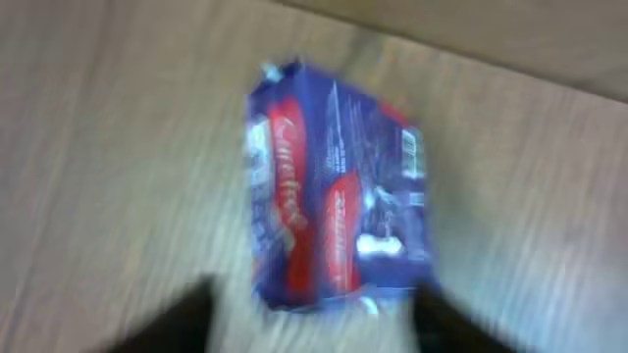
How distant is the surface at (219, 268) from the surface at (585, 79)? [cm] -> approximately 33.7 cm
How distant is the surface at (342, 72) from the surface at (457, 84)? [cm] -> approximately 9.7 cm
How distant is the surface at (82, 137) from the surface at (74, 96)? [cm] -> approximately 3.8 cm
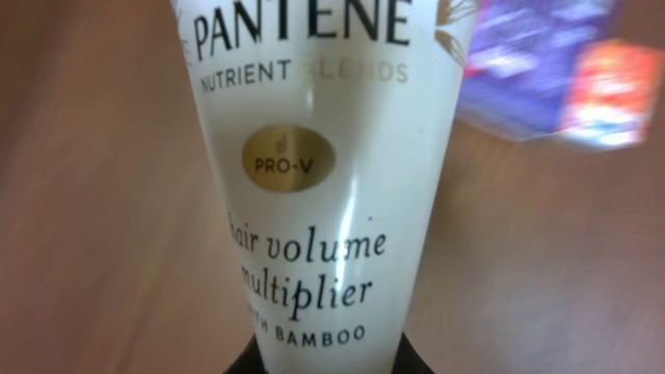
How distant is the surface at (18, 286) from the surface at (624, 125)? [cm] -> approximately 51.3 cm
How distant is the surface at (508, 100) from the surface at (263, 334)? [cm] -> approximately 22.3 cm
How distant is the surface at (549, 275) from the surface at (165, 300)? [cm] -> approximately 32.3 cm
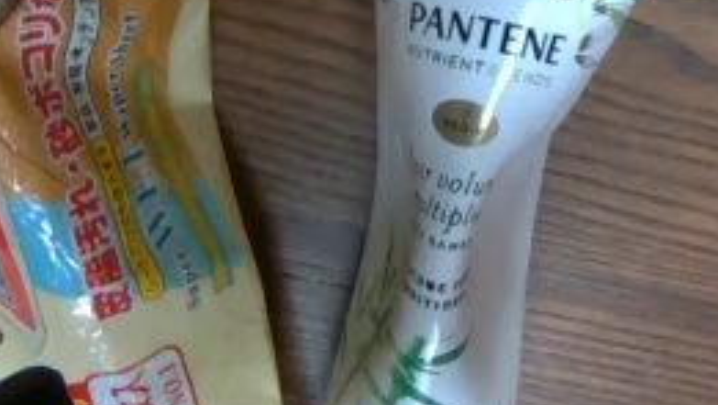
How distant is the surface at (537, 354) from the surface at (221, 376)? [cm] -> approximately 8.1 cm
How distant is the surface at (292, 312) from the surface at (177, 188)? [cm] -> approximately 5.2 cm
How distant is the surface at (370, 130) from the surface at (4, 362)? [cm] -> approximately 9.5 cm
